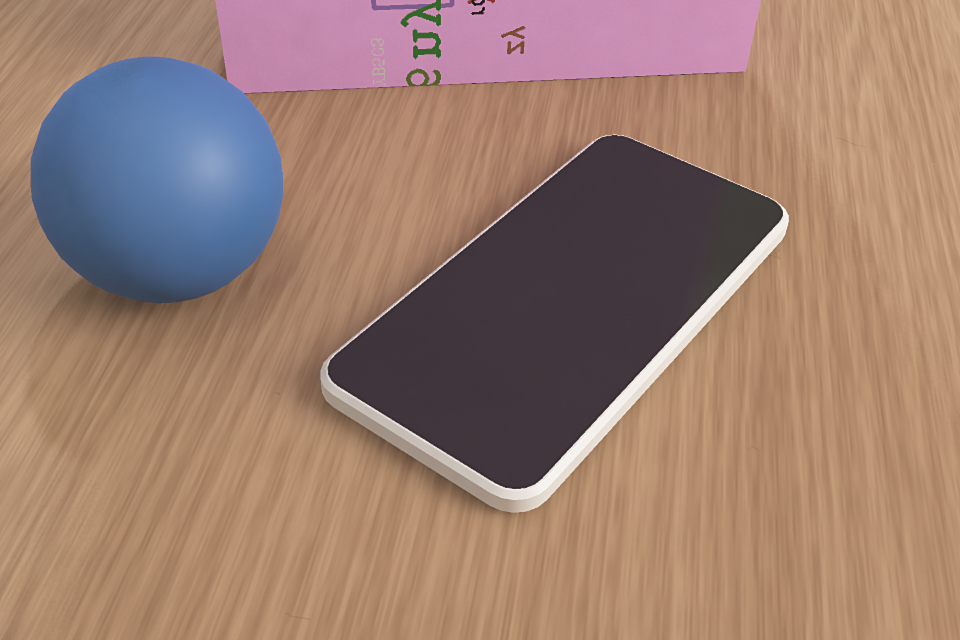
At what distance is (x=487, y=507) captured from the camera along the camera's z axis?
0.277 metres

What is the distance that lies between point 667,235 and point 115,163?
0.159 meters

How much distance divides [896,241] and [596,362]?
0.117 metres

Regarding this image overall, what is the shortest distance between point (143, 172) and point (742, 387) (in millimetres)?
165

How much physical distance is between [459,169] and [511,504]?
0.141m

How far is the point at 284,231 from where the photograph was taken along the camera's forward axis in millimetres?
351

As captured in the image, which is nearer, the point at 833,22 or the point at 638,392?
the point at 638,392

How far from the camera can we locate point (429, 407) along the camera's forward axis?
28.9 centimetres

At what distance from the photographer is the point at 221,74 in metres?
0.414

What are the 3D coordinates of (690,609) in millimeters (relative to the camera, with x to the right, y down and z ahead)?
(48, 66, 258)

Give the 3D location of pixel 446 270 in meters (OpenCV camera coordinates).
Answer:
(-0.010, -0.014, 0.327)

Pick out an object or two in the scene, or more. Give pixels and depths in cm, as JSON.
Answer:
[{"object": "phone", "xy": [553, 319], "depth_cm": 31.3}]

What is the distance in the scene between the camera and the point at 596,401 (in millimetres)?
292

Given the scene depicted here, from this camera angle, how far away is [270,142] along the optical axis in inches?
12.09

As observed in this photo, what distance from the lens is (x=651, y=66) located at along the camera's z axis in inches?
16.40

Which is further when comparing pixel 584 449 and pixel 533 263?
pixel 533 263

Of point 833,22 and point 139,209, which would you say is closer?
point 139,209

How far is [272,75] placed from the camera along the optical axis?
0.401 m
